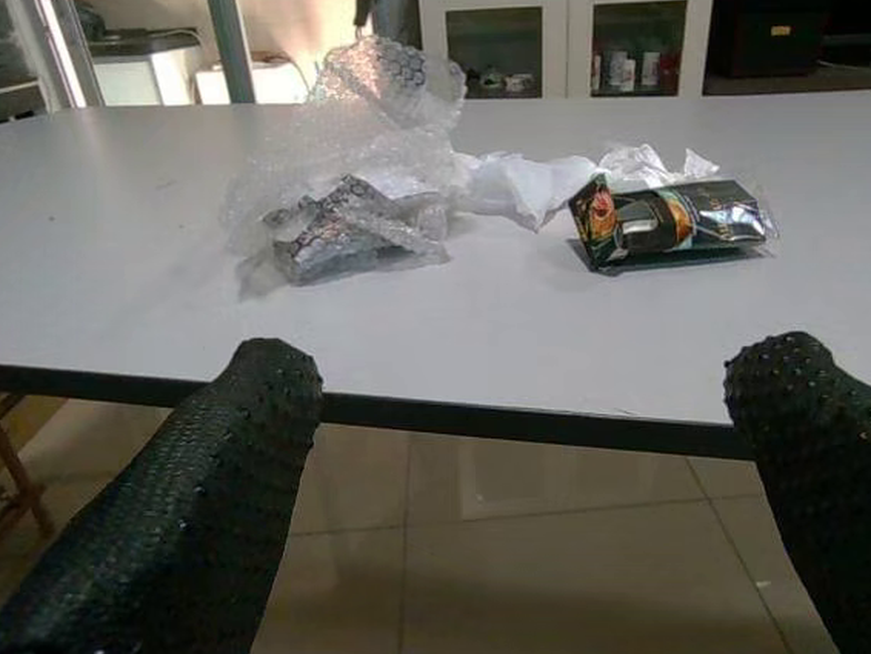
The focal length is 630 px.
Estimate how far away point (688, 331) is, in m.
0.260
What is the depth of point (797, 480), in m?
0.083
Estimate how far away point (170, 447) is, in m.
0.067
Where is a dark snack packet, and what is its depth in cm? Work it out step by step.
Position in the image: (670, 220)
Endpoints: (576, 226), (755, 199)
Apparent size = √((755 - 576)² + (226 - 199)²) = 181 px
Actual size ≈ 9.4 cm
Depth = focal length · actual size / apparent size = 630 · 9.4 / 181 = 32.7 cm
